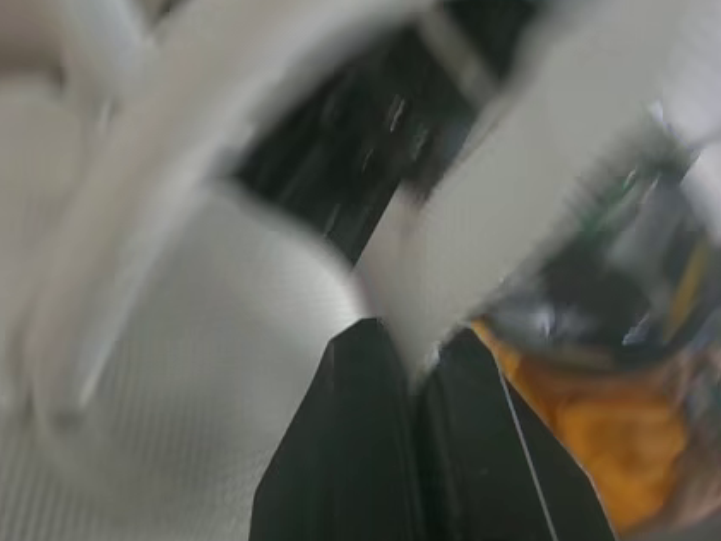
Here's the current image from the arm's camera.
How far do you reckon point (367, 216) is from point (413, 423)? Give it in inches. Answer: ~3.4 inches
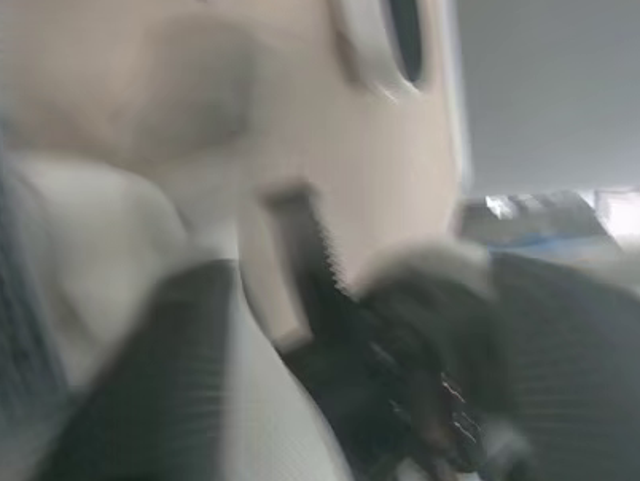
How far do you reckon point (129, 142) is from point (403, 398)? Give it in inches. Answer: ~3.6 inches
